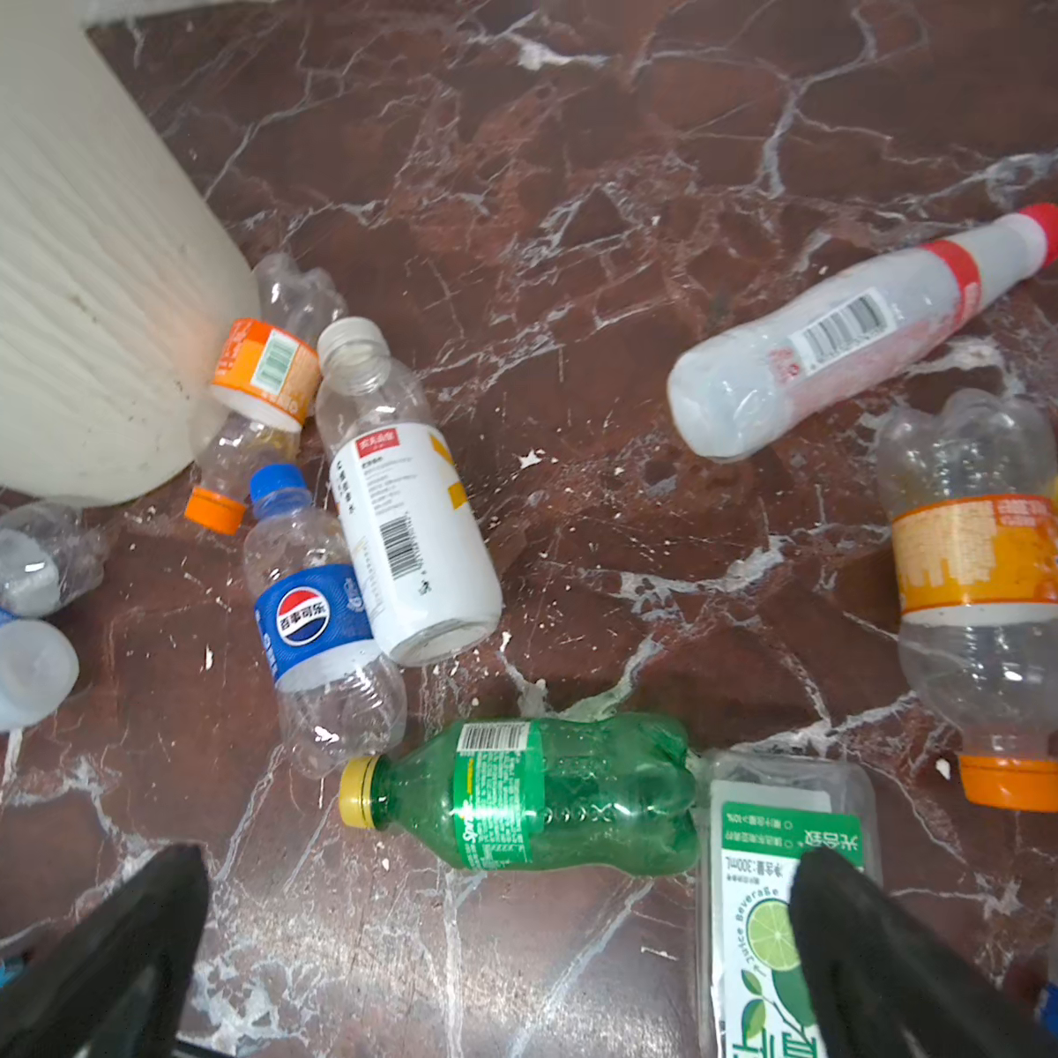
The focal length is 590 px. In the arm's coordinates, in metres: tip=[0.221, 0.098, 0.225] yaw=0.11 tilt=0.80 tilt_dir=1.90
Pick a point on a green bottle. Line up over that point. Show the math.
Green bottle: pixel (545, 793)
Going straight down, the gripper lands at: (581, 789)
Gap right in the image ≈ -0.015 m
Gap up in the image ≈ -0.001 m
Image right, in the arm's axes = (cos(yaw), sin(yaw)) = (cos(0.11), sin(0.11)) = (0.994, 0.110)
Image up, in the arm's axes = (-sin(yaw), cos(yaw)) = (-0.110, 0.994)
Move = gap right × image right + gap up × image up = -0.015 × (0.994, 0.110) + (-0.001) × (-0.110, 0.994) = (-0.015, -0.003) m
Goal = tip + move = (0.221, 0.098) + (-0.015, -0.003) = (0.206, 0.095) m
Distance to move = √((-0.015)² + (-0.003)²) = 0.015 m
Lined up to begin with (within 0.02 m)? 0.015 < 0.02, so yes
